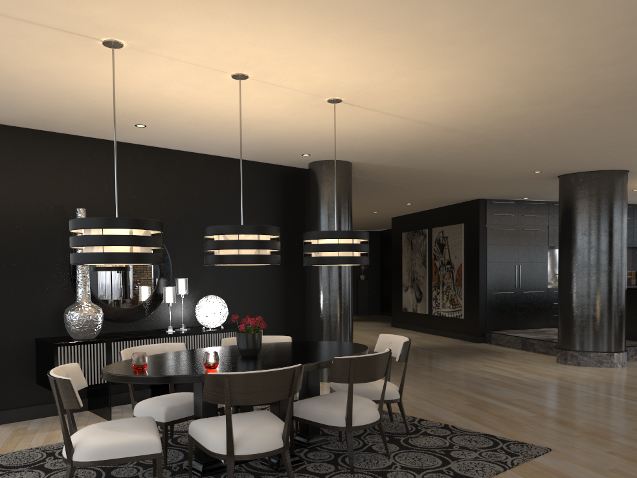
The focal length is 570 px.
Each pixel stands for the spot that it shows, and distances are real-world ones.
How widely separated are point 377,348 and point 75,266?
3053 mm

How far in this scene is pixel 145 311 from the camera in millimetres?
6031

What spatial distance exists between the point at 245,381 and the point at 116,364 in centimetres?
107

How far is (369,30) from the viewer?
11.2ft

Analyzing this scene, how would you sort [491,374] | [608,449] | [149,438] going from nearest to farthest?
[149,438] → [608,449] → [491,374]

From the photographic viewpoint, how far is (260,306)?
705 cm

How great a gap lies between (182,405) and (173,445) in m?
0.59

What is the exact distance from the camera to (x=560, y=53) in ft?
12.4

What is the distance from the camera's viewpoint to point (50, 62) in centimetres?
383

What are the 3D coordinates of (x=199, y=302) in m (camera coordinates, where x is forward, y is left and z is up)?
(6.05, 1.27, -0.68)

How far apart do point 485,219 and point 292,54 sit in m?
7.94

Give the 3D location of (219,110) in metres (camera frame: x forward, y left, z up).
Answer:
(4.96, 0.83, 1.08)

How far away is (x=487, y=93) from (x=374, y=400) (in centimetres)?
257

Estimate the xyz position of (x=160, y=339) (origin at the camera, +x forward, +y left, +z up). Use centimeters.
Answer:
(552, 155, -98)

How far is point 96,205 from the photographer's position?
5.81 m

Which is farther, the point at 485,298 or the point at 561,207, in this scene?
the point at 485,298

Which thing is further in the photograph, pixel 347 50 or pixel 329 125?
pixel 329 125

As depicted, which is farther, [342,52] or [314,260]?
[314,260]

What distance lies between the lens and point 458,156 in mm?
6991

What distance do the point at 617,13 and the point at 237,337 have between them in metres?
3.00

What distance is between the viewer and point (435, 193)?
10.2 metres

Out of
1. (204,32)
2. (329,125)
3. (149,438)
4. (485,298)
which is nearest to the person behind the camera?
(149,438)

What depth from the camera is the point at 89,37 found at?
11.3 feet
